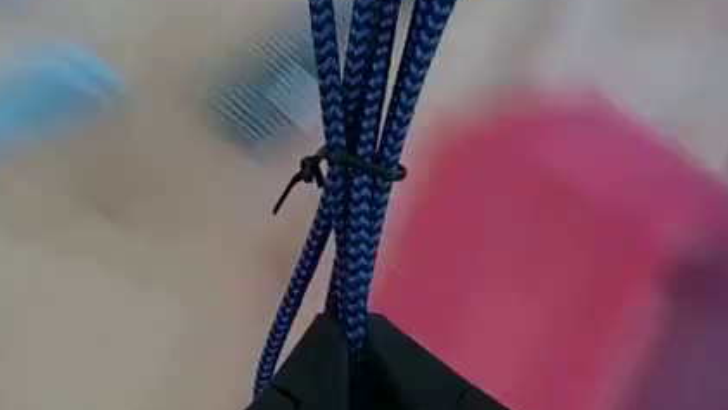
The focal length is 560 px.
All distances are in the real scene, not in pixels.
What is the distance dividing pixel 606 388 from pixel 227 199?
9.16 inches

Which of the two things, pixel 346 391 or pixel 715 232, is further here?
pixel 715 232

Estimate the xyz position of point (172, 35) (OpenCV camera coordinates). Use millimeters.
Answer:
(-68, -60, 195)

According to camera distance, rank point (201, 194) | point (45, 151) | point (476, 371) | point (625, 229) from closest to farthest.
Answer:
point (45, 151) → point (201, 194) → point (476, 371) → point (625, 229)

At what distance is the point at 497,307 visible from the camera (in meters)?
0.285

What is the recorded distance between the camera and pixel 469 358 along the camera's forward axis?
285 mm

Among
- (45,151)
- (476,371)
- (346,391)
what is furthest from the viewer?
(476,371)

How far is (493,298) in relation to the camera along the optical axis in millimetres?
282

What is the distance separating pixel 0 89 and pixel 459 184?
0.187m

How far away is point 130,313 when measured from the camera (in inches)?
8.07

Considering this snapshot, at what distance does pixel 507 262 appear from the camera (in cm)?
28.2

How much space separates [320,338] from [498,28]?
0.205 meters

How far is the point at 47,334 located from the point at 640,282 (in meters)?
0.289

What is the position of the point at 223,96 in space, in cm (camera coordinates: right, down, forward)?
(-5.2, -4.0, 20.3)

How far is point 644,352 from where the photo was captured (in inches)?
12.18

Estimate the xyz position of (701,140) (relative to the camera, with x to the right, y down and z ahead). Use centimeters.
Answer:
(18.6, -3.5, 33.7)

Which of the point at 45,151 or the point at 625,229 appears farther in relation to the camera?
the point at 625,229

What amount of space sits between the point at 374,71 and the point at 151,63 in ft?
0.440

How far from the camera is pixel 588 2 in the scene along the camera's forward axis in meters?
0.280

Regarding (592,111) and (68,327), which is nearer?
(68,327)

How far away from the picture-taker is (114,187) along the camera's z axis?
0.194m

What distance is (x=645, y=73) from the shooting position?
1.005 ft

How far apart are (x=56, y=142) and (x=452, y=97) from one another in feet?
0.533
